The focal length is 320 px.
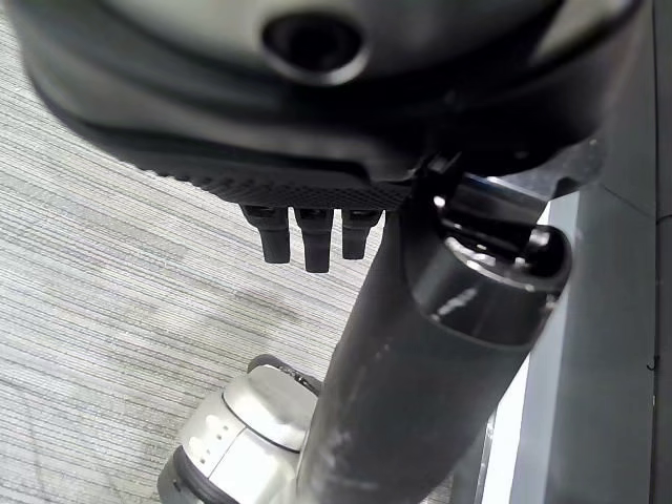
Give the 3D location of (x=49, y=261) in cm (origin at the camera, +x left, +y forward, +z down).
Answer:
(46.4, 48.7, -0.5)

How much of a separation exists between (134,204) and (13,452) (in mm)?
393

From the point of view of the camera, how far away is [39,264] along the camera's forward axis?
48.2 centimetres

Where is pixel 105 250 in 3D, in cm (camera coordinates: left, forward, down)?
(39.6, 51.2, -2.4)

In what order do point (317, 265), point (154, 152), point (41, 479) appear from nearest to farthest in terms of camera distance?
point (154, 152) < point (317, 265) < point (41, 479)

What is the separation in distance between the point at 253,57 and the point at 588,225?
0.719 metres

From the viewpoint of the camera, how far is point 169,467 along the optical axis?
24.4cm

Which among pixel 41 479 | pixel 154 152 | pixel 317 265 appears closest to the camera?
pixel 154 152

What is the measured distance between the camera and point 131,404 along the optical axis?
0.477 m

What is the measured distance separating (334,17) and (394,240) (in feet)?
0.133

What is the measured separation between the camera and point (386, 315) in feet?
0.227

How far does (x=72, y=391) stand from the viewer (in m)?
0.460

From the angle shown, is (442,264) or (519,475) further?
(519,475)

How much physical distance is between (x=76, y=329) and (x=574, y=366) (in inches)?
30.84

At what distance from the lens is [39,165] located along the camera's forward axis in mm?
511

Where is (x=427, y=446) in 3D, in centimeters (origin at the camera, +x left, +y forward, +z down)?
(-1.8, 7.6, 4.3)

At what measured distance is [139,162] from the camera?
60mm

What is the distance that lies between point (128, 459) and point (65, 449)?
0.084 m

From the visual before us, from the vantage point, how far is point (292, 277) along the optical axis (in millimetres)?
586

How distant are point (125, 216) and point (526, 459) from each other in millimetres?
732

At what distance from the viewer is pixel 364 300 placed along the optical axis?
0.255ft

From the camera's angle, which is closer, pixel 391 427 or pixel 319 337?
pixel 391 427
